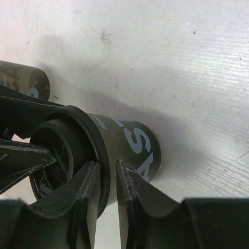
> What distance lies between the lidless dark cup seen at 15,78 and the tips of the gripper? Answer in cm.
21.5 cm
